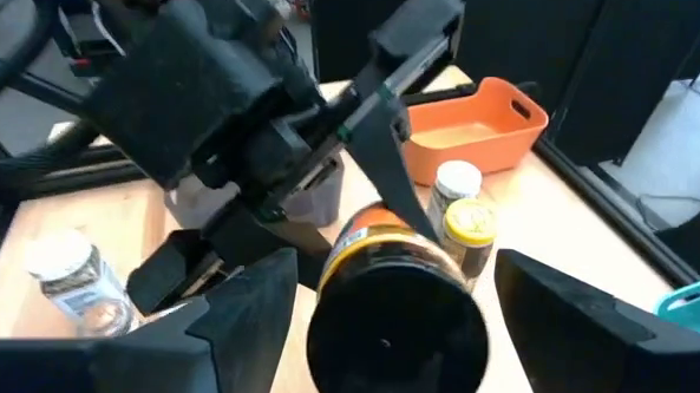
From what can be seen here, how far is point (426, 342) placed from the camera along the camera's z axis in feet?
0.29

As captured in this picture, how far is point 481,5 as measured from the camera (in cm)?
116.2

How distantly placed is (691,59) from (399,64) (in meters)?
3.06

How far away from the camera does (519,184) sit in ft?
1.73

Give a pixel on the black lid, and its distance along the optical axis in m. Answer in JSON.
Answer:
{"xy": [396, 338], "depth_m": 0.088}

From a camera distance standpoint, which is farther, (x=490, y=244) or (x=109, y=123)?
(x=490, y=244)

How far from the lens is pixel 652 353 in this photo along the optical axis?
0.177 feet

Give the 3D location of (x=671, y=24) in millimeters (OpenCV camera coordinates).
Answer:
(1163, -625, 1340)

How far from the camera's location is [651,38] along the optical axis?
1360mm

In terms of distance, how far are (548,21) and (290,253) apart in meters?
1.44

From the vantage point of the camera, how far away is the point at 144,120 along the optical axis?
10.8 cm

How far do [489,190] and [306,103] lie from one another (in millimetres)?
423

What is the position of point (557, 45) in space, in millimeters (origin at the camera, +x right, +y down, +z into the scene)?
(718, -522, 1290)

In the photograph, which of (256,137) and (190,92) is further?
(256,137)

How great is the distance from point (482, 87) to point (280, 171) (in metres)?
0.52

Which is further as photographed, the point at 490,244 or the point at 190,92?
the point at 490,244

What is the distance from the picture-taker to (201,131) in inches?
4.32

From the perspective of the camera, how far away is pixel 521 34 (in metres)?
1.25
